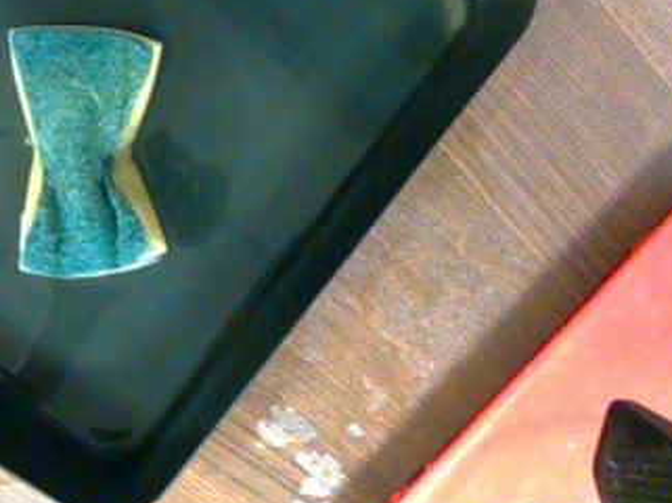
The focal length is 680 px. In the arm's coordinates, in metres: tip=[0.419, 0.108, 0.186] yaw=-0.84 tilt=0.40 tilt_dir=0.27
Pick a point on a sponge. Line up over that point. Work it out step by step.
Sponge: at (88, 149)
Going straight down, the gripper lands at: (177, 239)
Offset right in the picture ≈ -0.032 m
Offset up in the picture ≈ 0.037 m
Picture right, in the arm's axes = (cos(yaw), sin(yaw)) = (cos(-0.84), sin(-0.84)) = (0.667, -0.745)
Picture up, in the arm's axes = (-sin(yaw), cos(yaw)) = (0.745, 0.667)
Move = offset right · picture right + offset up · picture up = -0.032 · (0.667, -0.745) + 0.037 · (0.745, 0.667) = (0.006, 0.049) m
New position = tip + move = (0.419, 0.108) + (0.006, 0.049) = (0.425, 0.157) m
Length of the move = √(0.006² + 0.049²) = 0.049 m
Lined up already (within 0.02 m)? 0.049 ≥ 0.02, so no
